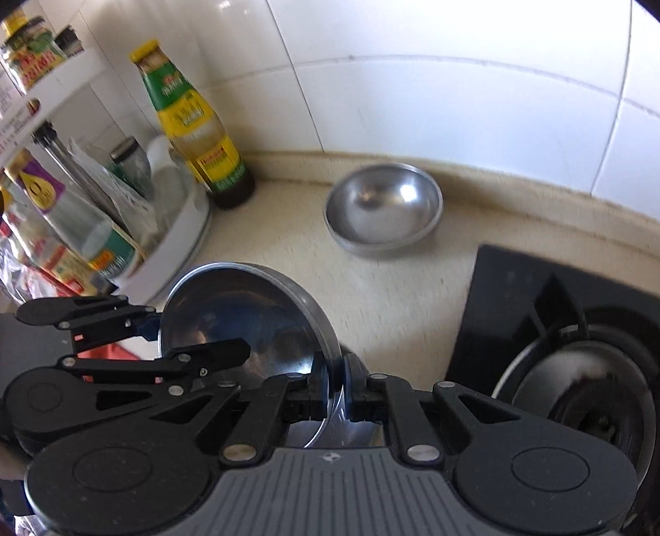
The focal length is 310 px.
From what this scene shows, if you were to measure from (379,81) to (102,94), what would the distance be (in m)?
0.527

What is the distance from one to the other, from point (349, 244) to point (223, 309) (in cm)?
13.7

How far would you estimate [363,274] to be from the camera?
318 millimetres

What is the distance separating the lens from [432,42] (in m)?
0.209

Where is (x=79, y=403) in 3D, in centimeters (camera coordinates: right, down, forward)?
(-10.6, 5.5, 9.0)

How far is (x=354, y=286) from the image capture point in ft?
1.027

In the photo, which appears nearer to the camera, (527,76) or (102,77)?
(527,76)

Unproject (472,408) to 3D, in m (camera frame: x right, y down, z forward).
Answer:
(0.040, 0.039, 0.075)

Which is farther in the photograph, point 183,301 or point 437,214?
point 437,214

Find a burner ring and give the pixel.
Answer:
(580, 399)

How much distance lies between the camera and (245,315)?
0.563 ft

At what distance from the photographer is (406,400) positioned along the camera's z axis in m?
0.078

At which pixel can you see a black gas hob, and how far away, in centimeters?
(538, 332), 22.9 centimeters

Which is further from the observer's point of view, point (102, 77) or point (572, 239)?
point (102, 77)

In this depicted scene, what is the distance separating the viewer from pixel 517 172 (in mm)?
280

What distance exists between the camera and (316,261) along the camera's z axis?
1.126 feet

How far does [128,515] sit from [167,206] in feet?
1.405

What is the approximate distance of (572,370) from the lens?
196 millimetres

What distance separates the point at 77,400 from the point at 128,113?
0.569m
